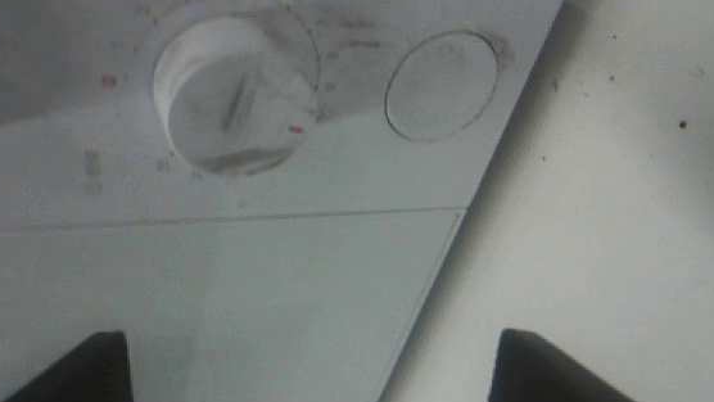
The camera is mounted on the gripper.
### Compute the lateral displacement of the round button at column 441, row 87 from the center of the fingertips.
About 4.0 cm to the right.

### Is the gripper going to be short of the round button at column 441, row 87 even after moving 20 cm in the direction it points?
no

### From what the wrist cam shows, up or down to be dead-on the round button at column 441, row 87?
Go up.

